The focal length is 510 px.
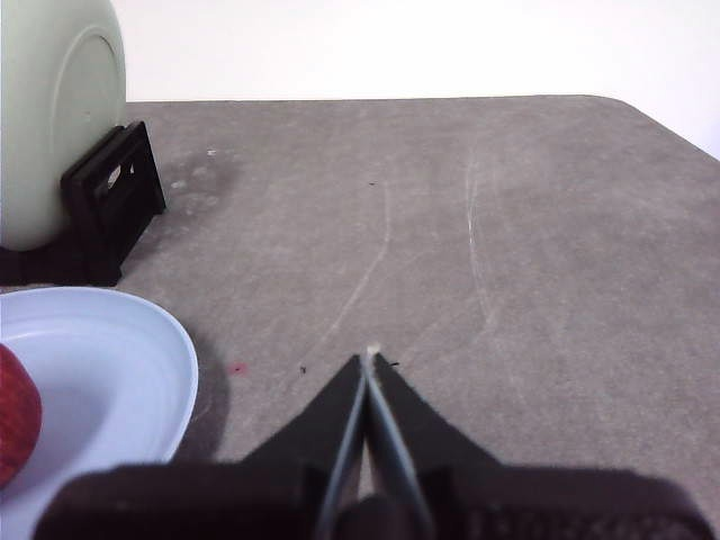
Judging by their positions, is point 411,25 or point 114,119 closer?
point 114,119

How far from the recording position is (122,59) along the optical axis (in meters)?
0.38

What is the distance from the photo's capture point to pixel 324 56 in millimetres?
681

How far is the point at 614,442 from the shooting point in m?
0.25

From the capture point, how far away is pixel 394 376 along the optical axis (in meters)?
0.11

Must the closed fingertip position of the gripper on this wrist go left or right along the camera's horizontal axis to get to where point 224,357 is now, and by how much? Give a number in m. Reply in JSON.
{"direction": "left", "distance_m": 0.085}

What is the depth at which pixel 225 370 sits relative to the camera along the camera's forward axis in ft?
0.95

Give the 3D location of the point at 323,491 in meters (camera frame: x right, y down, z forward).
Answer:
(-0.006, 0.031, 0.070)

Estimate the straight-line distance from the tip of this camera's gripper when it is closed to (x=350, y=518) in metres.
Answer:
0.05

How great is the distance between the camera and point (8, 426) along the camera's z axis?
205 mm

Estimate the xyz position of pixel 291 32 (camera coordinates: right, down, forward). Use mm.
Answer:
(-100, -307, 662)

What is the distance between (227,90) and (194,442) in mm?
570

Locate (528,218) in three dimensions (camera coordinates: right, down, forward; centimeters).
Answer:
(13.7, -4.3, 43.7)

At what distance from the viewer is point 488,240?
1.339 ft

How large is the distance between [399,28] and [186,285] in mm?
477

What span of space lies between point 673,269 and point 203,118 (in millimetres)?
547

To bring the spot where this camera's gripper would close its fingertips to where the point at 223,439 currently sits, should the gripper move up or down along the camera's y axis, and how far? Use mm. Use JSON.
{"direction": "down", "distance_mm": 59}

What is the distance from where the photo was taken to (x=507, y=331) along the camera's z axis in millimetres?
319

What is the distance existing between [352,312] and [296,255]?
81 millimetres

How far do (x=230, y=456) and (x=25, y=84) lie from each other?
0.22m

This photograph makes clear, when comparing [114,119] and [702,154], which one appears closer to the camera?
[114,119]

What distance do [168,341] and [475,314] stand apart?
188 millimetres

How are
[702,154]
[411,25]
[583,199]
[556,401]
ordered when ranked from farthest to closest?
1. [411,25]
2. [702,154]
3. [583,199]
4. [556,401]

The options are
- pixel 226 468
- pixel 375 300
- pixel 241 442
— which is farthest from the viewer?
pixel 375 300

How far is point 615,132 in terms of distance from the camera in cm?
61.6

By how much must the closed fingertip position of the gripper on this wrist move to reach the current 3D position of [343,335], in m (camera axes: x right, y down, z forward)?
(-0.016, 0.016, 0.181)
